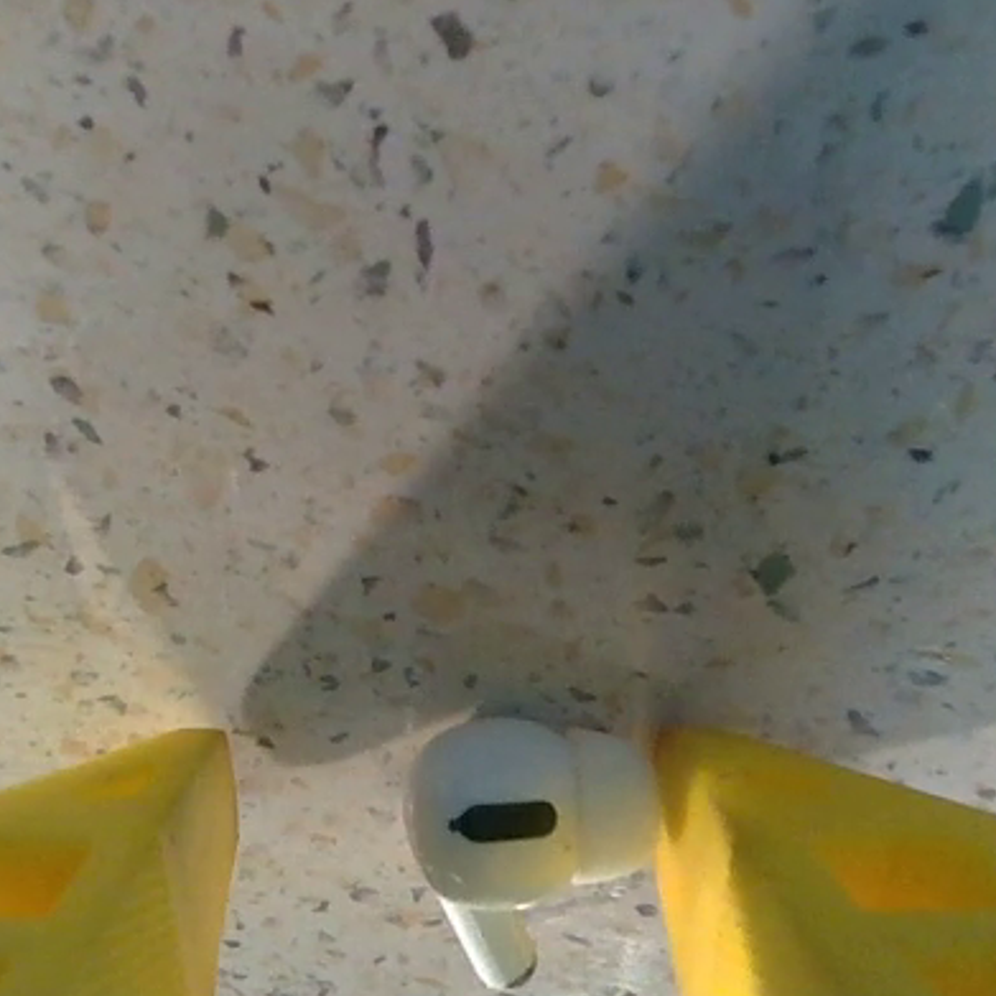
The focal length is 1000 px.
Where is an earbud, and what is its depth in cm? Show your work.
Location: (528, 811)
Edge pixels: (441, 896), (607, 737)
Apparent span = √((607 - 441)² + (896 - 737)²) = 230 px
Actual span ≈ 1.9 cm
Distance = focal length × actual span / apparent span = 1000 × 1.9 / 230 = 8.3 cm
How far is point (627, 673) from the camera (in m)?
0.087
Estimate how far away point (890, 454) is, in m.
0.074
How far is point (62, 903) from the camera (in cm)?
6.1
